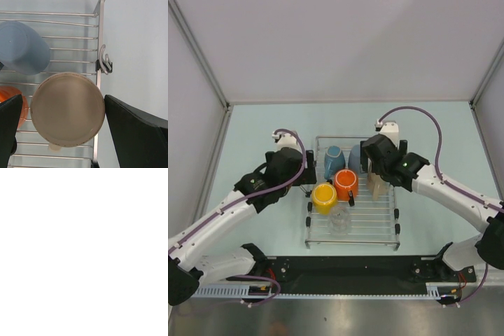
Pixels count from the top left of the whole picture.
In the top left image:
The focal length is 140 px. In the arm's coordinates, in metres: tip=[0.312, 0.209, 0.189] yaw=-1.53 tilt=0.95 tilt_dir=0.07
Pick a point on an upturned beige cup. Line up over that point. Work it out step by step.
Upturned beige cup: at (68, 109)
Spot straight below the gripper: (62, 97)
Offset right in the image ≈ 0.006 m
Offset up in the image ≈ -0.011 m
Image right, in the arm's axes = (cos(yaw), sin(yaw)) = (cos(-1.53), sin(-1.53)) = (0.041, -0.999)
Image up, in the arm's axes = (-sin(yaw), cos(yaw)) = (0.999, 0.041)
Move = offset right · image right + offset up · image up = 0.006 · (0.041, -0.999) + (-0.011) · (0.999, 0.041) = (-0.011, -0.006) m
New position = tip + move = (0.312, 0.209) + (-0.011, -0.006) = (0.301, 0.203) m
Length of the move = √((-0.011)² + (-0.006)²) = 0.013 m
Lined up before moving (within 0.02 m)? 0.013 < 0.02, so yes
